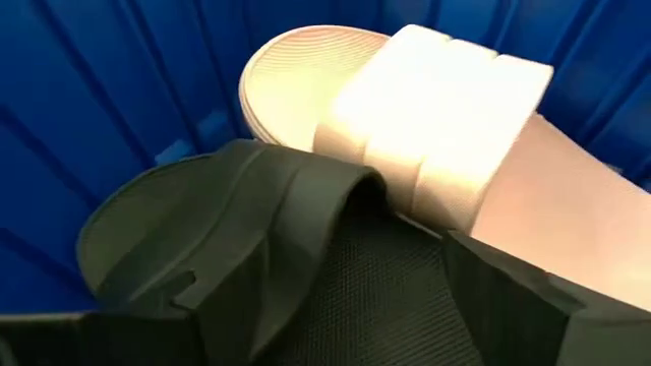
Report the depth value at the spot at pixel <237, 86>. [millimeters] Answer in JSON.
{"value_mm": 207}
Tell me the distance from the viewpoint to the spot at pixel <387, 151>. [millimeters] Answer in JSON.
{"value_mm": 117}
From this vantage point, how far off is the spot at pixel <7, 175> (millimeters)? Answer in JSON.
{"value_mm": 127}
